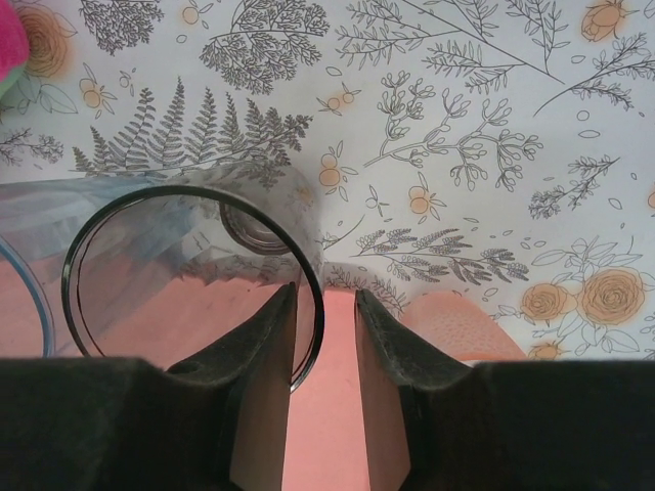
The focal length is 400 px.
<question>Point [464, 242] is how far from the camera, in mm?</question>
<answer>Somewhere near 253 mm.</answer>
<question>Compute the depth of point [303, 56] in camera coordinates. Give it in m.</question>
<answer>Estimated at 0.230 m.</answer>
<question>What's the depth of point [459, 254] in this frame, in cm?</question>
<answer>That's 25.5 cm.</answer>
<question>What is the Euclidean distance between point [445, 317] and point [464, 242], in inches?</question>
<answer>Best guess: 2.3 in.</answer>
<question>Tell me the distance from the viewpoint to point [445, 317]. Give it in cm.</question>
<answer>It's about 21.7 cm away.</answer>
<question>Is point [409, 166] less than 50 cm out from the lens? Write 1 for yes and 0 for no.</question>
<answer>1</answer>
